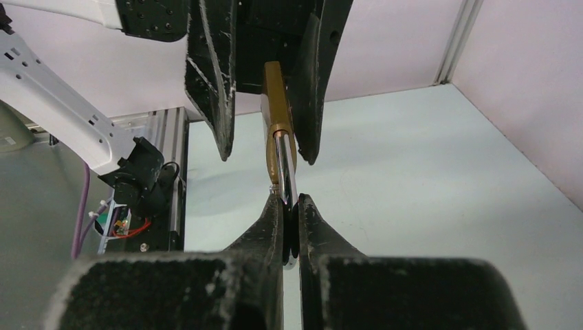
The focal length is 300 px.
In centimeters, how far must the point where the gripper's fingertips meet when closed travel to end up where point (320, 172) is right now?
46.1

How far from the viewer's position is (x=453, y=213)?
532 mm

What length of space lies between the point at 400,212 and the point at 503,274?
0.18m

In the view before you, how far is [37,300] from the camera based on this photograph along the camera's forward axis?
448 millimetres

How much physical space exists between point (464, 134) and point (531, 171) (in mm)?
147

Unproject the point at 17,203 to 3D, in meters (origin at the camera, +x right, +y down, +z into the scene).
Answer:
(-0.543, 0.072, 0.575)

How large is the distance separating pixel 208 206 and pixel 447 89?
0.68 meters

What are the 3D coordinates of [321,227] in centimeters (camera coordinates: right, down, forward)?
(0.9, 2.0, 9.9)

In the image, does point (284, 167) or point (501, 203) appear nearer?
point (284, 167)

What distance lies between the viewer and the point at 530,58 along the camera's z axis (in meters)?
0.59

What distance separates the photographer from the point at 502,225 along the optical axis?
512mm

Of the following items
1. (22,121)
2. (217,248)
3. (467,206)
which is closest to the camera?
(217,248)

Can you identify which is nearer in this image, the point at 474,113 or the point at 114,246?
the point at 114,246

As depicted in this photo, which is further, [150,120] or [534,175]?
[150,120]

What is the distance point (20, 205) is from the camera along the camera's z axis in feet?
1.88

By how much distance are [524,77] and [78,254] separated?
91.4 centimetres

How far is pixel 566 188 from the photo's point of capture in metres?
0.56

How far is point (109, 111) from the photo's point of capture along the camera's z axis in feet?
2.42

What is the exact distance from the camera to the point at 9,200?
0.58 meters

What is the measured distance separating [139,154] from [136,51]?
0.32 m

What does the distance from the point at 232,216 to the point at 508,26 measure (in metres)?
0.70

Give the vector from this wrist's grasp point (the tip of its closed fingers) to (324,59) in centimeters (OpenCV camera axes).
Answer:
(1.9, -8.3, 3.2)

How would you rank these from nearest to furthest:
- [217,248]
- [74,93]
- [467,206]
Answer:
1. [74,93]
2. [217,248]
3. [467,206]

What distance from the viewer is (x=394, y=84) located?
84.7 centimetres

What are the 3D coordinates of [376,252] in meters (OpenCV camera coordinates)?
(0.136, 0.142, 0.487)

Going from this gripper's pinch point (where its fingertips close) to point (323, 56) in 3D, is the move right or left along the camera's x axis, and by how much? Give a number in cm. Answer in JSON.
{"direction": "right", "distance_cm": 1.9}

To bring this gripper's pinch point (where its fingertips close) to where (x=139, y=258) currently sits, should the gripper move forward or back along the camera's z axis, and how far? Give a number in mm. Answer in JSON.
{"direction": "back", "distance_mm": 115}
